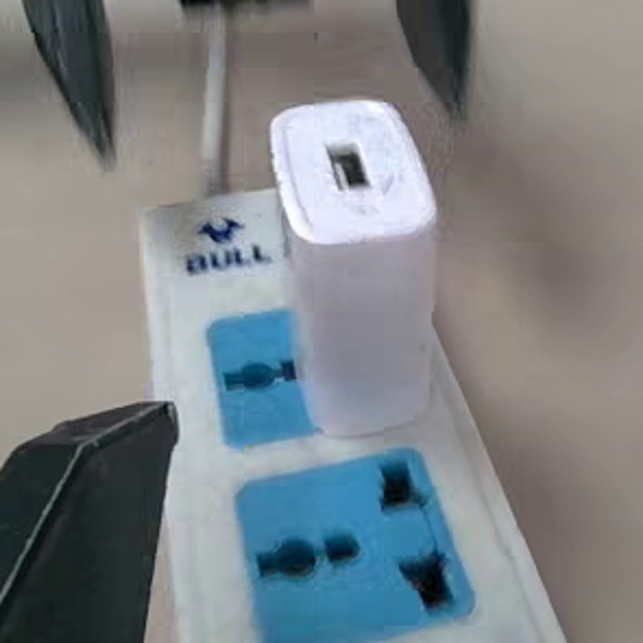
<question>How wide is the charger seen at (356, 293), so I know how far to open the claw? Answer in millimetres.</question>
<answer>23</answer>
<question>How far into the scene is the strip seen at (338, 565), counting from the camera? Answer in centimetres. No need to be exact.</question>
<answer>14</answer>
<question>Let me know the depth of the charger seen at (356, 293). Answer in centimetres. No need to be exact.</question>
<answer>14</answer>
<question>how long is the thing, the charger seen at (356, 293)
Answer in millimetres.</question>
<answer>59</answer>
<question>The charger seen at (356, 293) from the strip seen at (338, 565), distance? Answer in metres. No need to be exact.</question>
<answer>0.05</answer>
